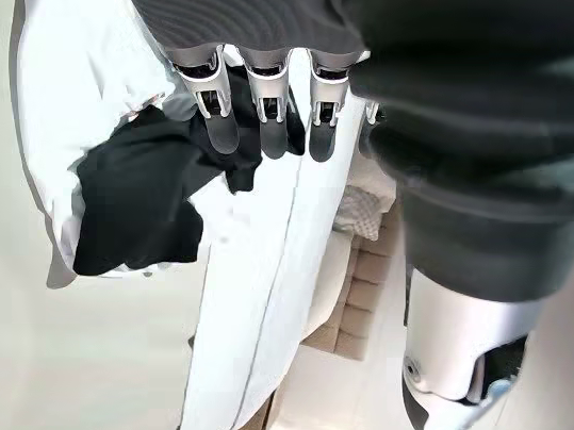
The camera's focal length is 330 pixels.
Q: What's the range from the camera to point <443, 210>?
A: About 0.069 m
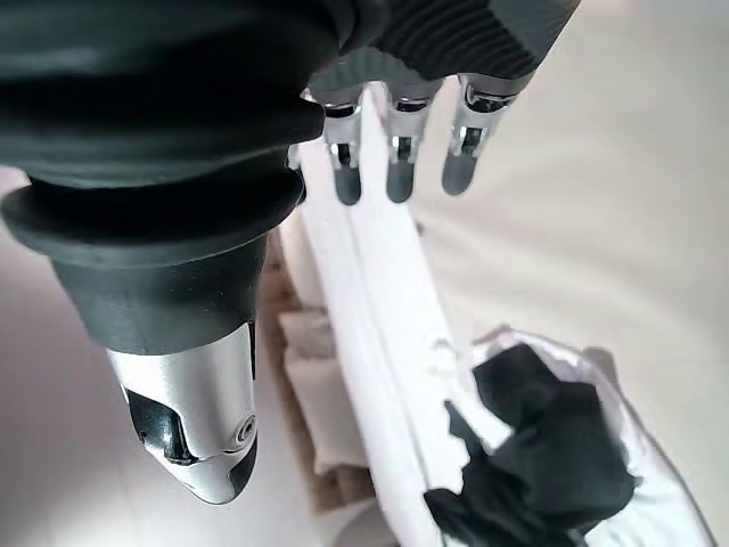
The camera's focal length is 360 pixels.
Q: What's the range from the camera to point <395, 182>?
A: About 0.182 m
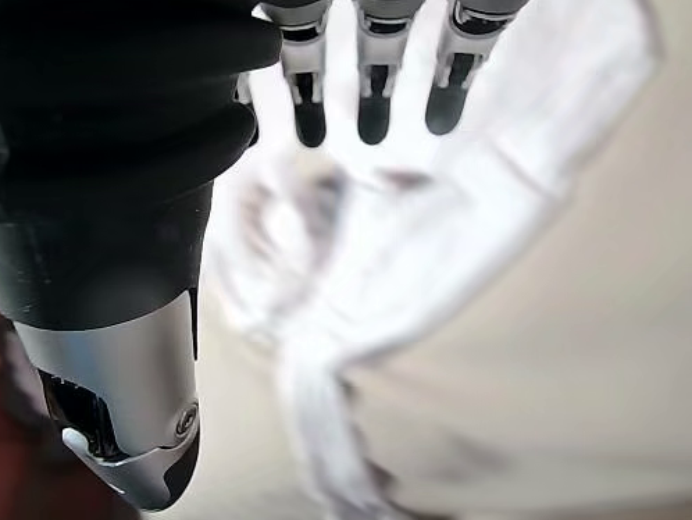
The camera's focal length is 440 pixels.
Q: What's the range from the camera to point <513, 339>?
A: About 0.353 m
